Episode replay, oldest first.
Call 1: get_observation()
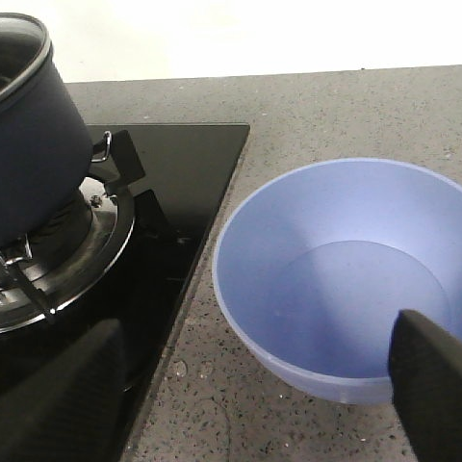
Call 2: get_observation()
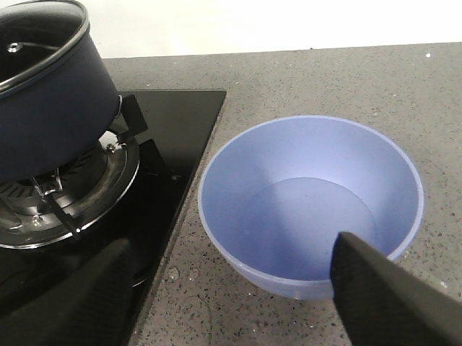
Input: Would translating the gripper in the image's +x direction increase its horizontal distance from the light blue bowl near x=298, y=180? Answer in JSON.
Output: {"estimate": false}
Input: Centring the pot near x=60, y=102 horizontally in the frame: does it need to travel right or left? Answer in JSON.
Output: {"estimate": "right"}
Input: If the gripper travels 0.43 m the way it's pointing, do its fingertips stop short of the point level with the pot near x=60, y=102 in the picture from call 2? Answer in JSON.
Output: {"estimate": false}
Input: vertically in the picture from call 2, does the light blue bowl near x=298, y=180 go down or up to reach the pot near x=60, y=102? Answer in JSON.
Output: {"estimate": "up"}
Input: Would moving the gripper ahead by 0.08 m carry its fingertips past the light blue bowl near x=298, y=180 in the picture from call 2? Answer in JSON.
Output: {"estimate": false}
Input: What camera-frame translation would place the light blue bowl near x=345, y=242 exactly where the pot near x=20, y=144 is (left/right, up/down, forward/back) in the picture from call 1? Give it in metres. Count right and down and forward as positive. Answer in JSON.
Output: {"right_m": -0.194, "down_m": -0.059, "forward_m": -0.053}
